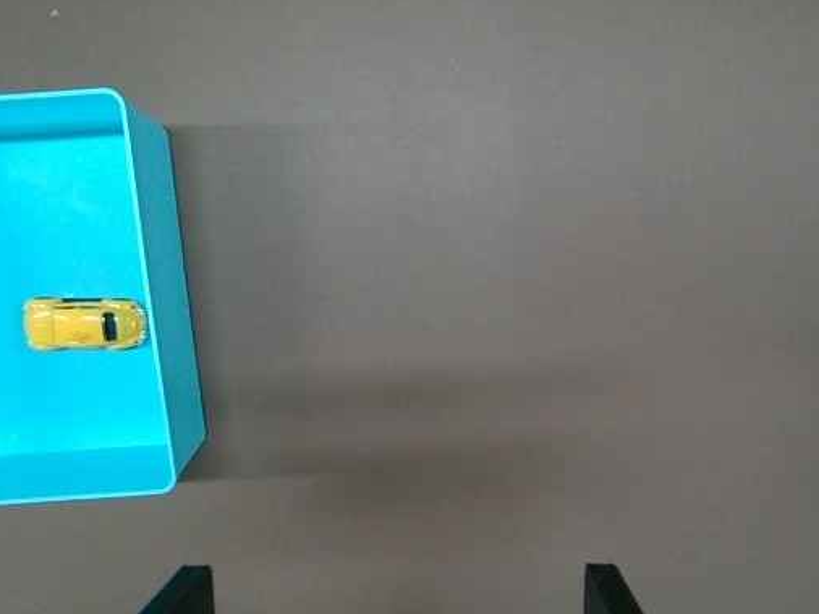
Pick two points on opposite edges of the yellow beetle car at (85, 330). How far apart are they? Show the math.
True span ≈ 4.6 cm
Opposite edges: (85, 298), (85, 349)
Apparent span = 349 - 298 = 51 px
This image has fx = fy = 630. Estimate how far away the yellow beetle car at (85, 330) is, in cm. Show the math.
Depth = focal length · true span / apparent span = 630 · 4.6 / 51 = 56.8 cm
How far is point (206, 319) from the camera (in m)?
0.597
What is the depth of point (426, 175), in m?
0.576
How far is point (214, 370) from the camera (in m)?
0.606
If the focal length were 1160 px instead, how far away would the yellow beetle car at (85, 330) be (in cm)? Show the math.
Depth = focal length · true span / apparent span = 1160 · 4.6 / 51 = 104.6 cm
